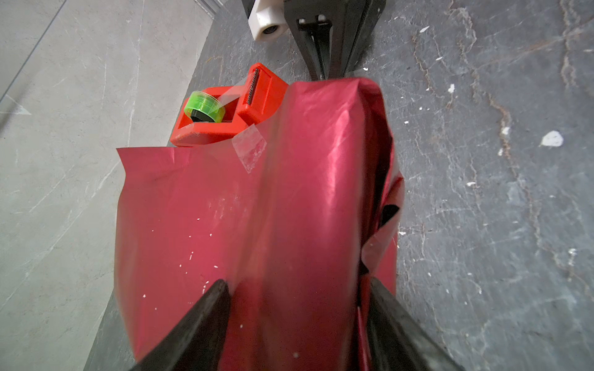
The spot at pixel (110, 352) lies at roughly 30.8 centimetres from the camera.
The range from the camera to the spot at pixel (497, 57) is 12.4 centimetres.
When the spot at pixel (219, 232) and the spot at pixel (206, 155) are compared by distance to the camera, the closer is the spot at pixel (219, 232).
